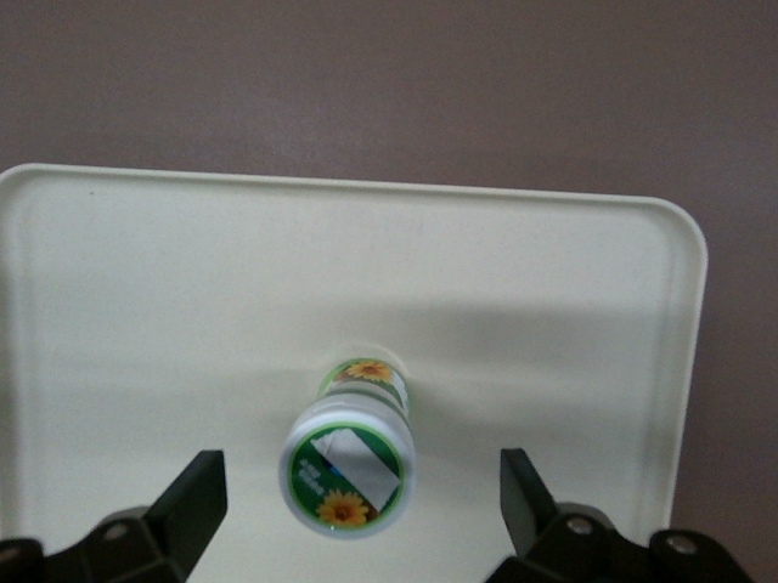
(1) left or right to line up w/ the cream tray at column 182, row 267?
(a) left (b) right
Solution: (a) left
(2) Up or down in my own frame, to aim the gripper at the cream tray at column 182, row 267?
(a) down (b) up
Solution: (b) up
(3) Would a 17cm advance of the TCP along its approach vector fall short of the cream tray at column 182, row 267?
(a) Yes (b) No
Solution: (b) No
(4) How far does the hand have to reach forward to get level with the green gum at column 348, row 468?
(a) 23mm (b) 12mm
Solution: (a) 23mm
